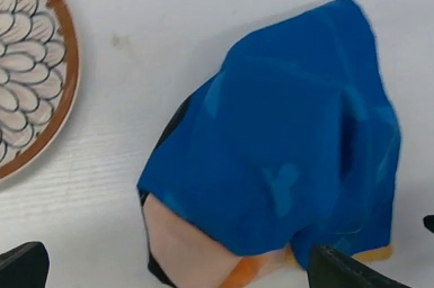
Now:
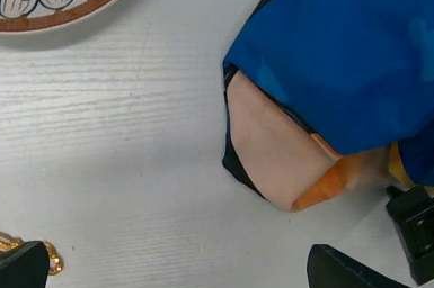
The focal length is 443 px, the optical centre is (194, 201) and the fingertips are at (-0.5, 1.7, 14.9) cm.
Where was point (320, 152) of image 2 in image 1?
[225, 253]
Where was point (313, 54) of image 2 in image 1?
[198, 185]
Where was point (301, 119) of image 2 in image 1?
[203, 231]
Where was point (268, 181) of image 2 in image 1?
[188, 280]
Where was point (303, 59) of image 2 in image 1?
[191, 189]
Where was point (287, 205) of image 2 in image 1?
out of view
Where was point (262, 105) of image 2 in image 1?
[172, 220]
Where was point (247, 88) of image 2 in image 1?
[159, 207]
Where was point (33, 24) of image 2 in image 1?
out of view
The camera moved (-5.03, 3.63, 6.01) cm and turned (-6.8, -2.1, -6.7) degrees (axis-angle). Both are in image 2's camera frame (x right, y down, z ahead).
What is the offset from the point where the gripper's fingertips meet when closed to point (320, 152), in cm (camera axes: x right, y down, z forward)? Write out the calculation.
In image 1: (225, 253)
Lens distortion: small
With the camera's turn undone = (225, 253) rotated by (6.8, 2.1, 6.7) degrees = (238, 205)
Parallax in x = 238 − 320 = -82 px
Pixels from centre = 238 − 194 = 44 px
Depth = (focal length × move right − pixels from centre × move ahead) / parallax = (443 × (-5.03) − 44 × 6.01) / (-82) = (-2228.29 − 264.44) / (-82) = -2492.73 / (-82) = 30.4 cm
Right of the camera = (x − centre x) × depth / focal length = (320 − 194) × 30.4 / 443 = 8.6 cm
Down from the camera = (y − centre y) × depth / focal length = (152 − 201) × 30.4 / 443 = -3.4 cm
From the fingertips = (right, down, depth) − fingertips = (8.6, -3.4, 30.4) − (-0.5, 1.7, 14.9) = (9.1, -5.1, 15.5) cm
If I closed now, would that point be between the fingertips? no
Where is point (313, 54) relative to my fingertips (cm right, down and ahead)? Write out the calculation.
In image 1: (198, 185)
Lens distortion: small
With the camera's turn undone = (198, 185) rotated by (6.8, 2.1, 6.7) degrees = (219, 133)
Parallax in x = 219 − 313 = -94 px
Pixels from centre = 219 − 194 = 25 px
Depth = (focal length × move right − pixels from centre × move ahead) / parallax = (443 × (-5.03) − 25 × 6.01) / (-94) = (-2228.29 − 150.25) / (-94) = -2378.54 / (-94) = 25.3 cm
Right of the camera = (x − centre x) × depth / focal length = (313 − 194) × 25.3 / 443 = 6.8 cm
Down from the camera = (y − centre y) × depth / focal length = (54 − 201) × 25.3 / 443 = -8.4 cm
From the fingertips = (right, down, depth) − fingertips = (6.8, -8.4, 25.3) − (-0.5, 1.7, 14.9) = (7.3, -10.1, 10.4) cm
If I closed now, would that point be between the fingertips? no
